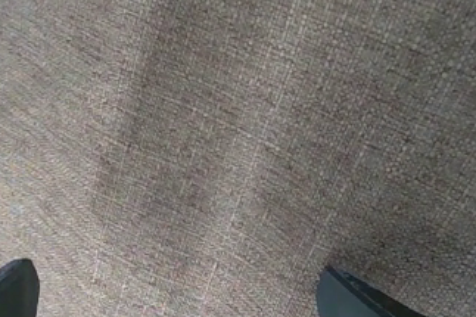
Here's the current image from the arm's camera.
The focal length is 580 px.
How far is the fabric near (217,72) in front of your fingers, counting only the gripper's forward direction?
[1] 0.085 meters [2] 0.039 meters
2
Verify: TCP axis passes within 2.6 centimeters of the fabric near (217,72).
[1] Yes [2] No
2
